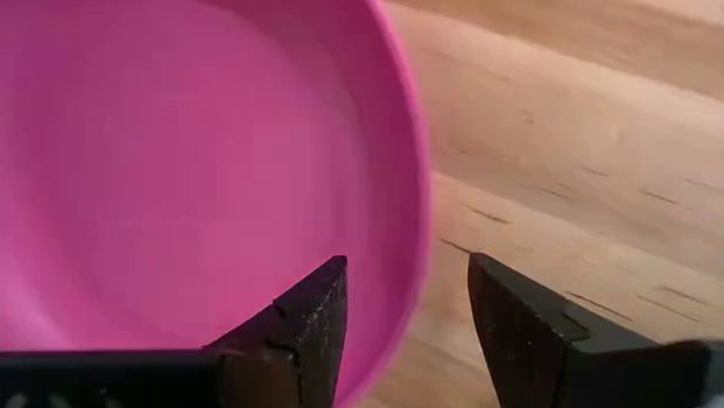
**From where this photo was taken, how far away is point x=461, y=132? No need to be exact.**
Approximately 5 inches.

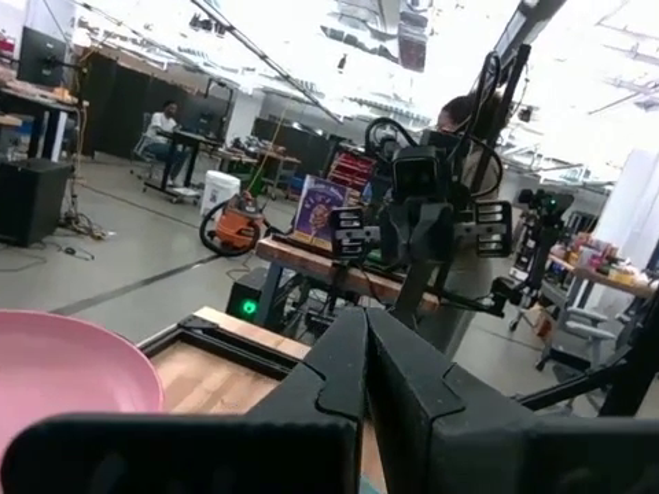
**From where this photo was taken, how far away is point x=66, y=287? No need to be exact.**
Approximately 112 inches.

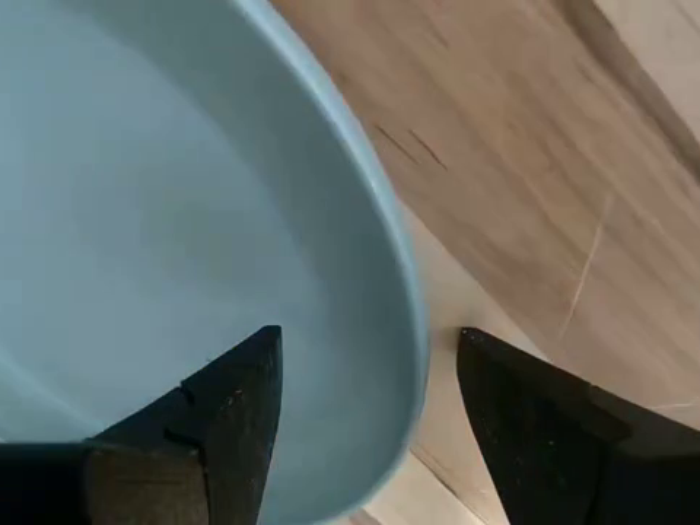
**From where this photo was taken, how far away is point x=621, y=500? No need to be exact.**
Approximately 2 inches.

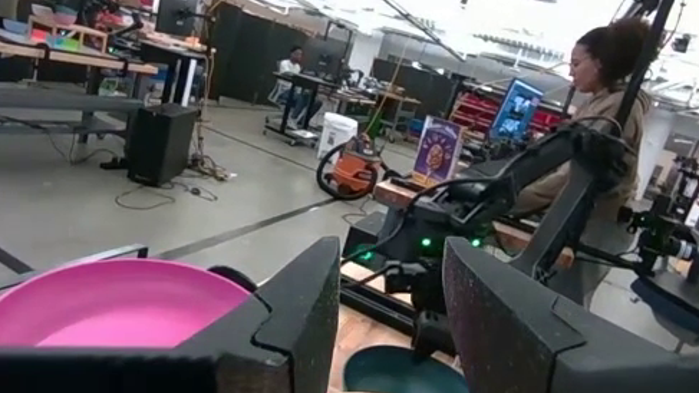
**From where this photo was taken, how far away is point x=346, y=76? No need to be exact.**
Approximately 231 inches.

